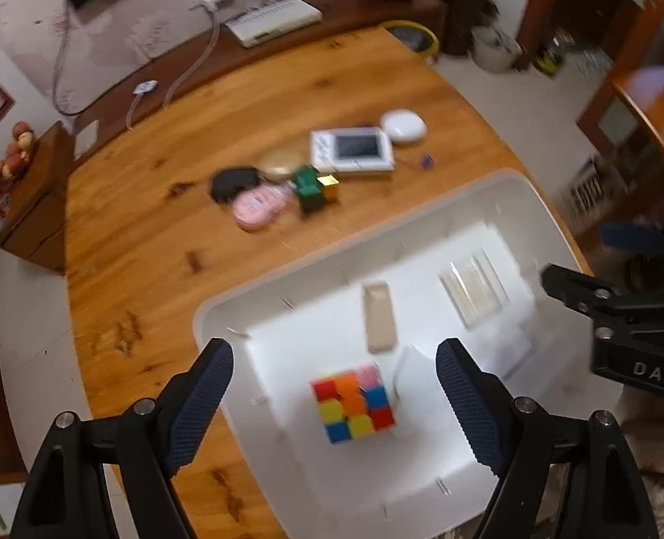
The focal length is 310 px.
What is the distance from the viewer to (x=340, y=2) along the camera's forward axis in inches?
36.40

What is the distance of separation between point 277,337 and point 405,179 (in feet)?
0.710

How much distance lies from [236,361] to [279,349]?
46 mm

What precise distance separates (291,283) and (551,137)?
4.784 ft

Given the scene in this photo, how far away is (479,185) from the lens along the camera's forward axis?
22.9 centimetres

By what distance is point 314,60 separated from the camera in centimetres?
40.6

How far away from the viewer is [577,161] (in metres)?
1.013

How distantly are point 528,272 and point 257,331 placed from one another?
0.280 m

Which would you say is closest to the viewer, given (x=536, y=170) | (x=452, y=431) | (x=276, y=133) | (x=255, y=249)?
(x=452, y=431)

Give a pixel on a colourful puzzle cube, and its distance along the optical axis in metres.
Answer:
(354, 401), 0.217 metres

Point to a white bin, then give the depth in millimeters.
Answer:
[280,297], 256 millimeters

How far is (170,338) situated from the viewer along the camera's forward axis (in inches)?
11.70

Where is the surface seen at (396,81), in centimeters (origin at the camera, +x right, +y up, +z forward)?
(9.4, 27.0, 37.9)

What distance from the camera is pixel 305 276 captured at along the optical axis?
238 mm

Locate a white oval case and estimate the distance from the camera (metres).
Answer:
[404, 126], 0.328 metres

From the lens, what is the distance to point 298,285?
24.8cm

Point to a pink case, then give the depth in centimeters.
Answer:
(258,206), 31.4 centimeters

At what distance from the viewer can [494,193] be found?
253mm

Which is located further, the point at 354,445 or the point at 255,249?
the point at 255,249

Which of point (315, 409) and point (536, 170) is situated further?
point (536, 170)

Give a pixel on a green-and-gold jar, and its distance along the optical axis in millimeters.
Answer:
[312,187], 293 millimeters

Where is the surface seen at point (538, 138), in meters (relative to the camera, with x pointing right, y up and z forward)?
(0.924, 0.578, 1.056)

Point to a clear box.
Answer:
(473, 289)
